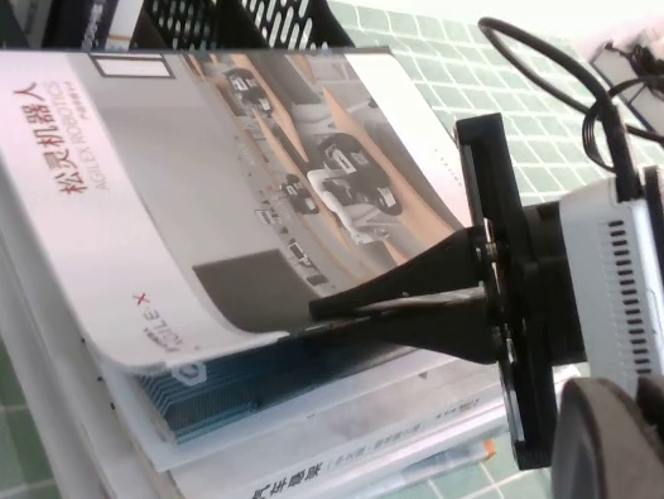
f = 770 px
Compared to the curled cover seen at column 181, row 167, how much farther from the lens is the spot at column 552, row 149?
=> 19 in
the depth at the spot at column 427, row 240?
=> 16 in
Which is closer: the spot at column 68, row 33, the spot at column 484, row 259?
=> the spot at column 484, row 259
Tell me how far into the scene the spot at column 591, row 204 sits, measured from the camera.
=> 10 in
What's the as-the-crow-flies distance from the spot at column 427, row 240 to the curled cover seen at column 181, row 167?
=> 5 in
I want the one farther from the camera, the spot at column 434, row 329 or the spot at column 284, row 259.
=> the spot at column 284, row 259
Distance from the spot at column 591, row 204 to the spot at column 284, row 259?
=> 6 in
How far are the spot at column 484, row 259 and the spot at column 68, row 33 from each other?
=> 10 in
